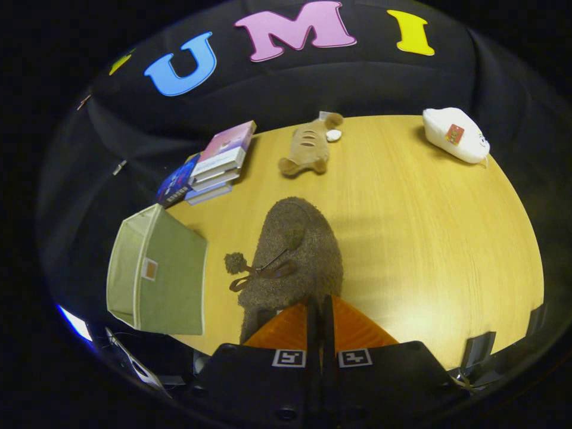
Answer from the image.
What's the depth of the fuzzy brown slipper at pixel (294, 263) in this frame? Measure in centimeters. Answer in JSON.
Answer:
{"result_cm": 15.3}
How far from the camera would you say the spot at pixel (195, 159) is? Measure in centimeters. Answer in JSON.
Answer:
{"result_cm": 61.8}
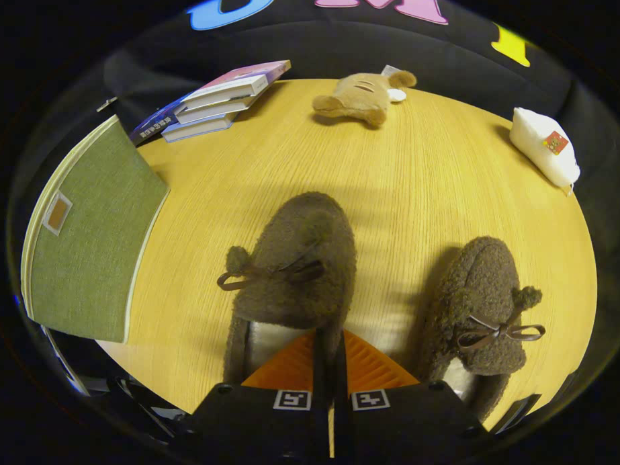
What's the depth of the tan plush toy at pixel (360, 98) in this frame? Measure in centimeters. Answer in JSON.
Answer:
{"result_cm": 27.3}
How far from the camera would you say the round wooden table at pixel (407, 189) is? Measure in centimeters. Answer in JSON.
Answer:
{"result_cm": 23.9}
